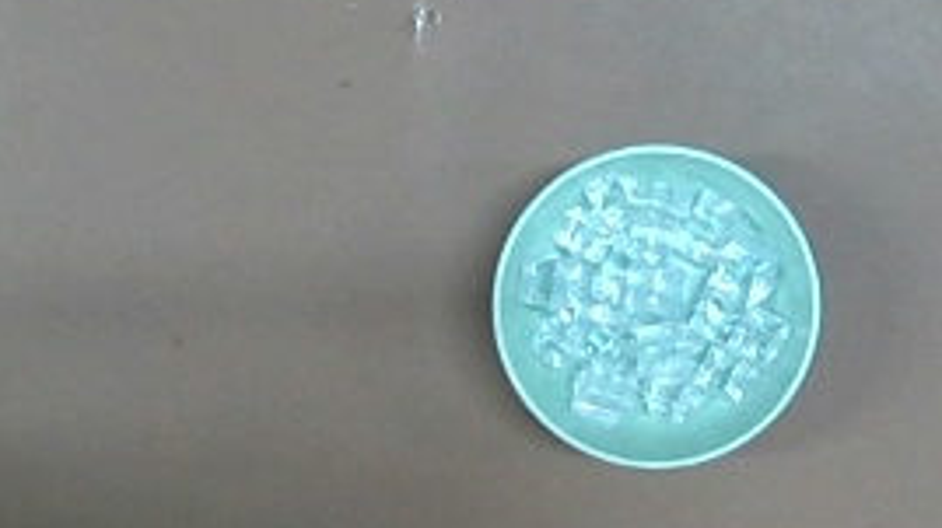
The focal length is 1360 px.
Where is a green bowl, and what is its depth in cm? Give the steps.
Pixel: (639, 442)
Opposite edges: (492, 305), (817, 305)
Apparent span = 817 - 492 = 325 px
Actual span ≈ 13.6 cm
Distance = focal length × actual span / apparent span = 1360 × 13.6 / 325 = 56.9 cm
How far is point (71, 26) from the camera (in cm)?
60.4
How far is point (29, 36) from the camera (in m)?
0.605
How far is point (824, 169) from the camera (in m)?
0.600
